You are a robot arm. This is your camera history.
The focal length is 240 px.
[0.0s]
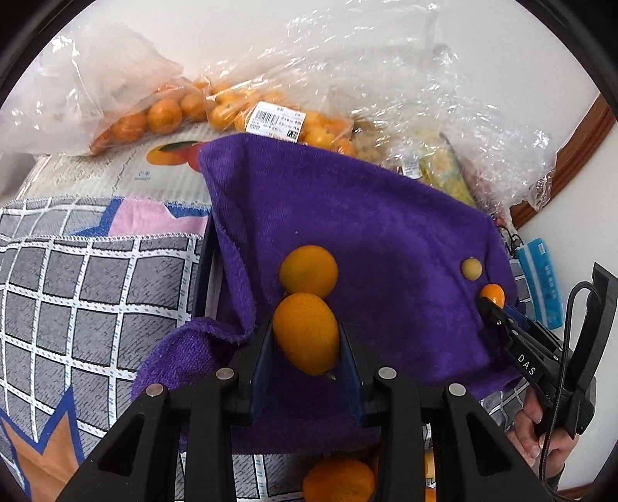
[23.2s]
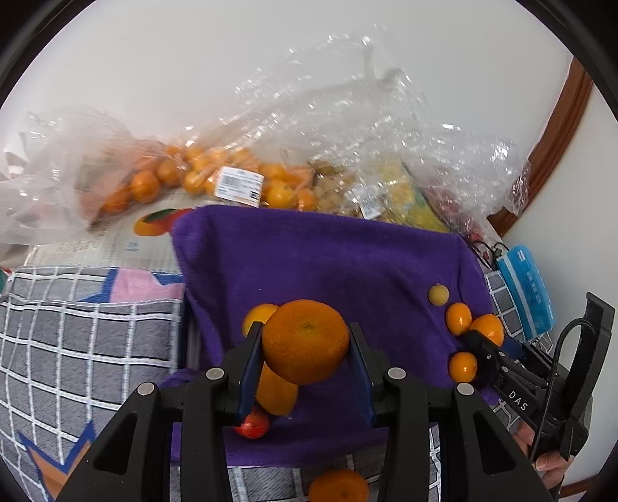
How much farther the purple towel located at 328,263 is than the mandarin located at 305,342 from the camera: 14.6 cm.
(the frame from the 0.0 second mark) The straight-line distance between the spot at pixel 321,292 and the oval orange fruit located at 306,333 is 3.7 cm.
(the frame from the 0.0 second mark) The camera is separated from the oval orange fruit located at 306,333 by 10.2 cm.
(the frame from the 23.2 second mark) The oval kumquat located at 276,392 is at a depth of 13.6 cm.
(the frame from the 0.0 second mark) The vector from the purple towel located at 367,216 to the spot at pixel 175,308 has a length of 17.2 cm.
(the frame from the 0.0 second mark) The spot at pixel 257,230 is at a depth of 16.4 cm.
